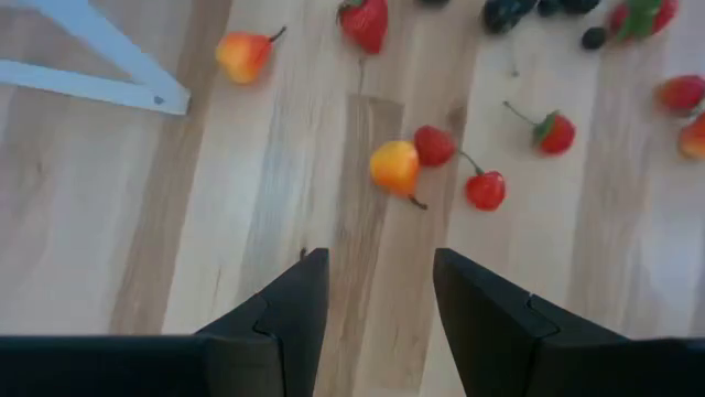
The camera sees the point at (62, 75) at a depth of 24.1 centimetres.
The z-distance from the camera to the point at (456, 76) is 24.9 centimetres.
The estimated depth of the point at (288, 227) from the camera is 23.8 centimetres.
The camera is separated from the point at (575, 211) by 24.5 centimetres.
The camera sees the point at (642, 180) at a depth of 24.8 centimetres.
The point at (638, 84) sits 25.3 centimetres from the camera.
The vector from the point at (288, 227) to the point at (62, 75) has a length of 18.6 centimetres.
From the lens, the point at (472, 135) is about 24.6 centimetres away.
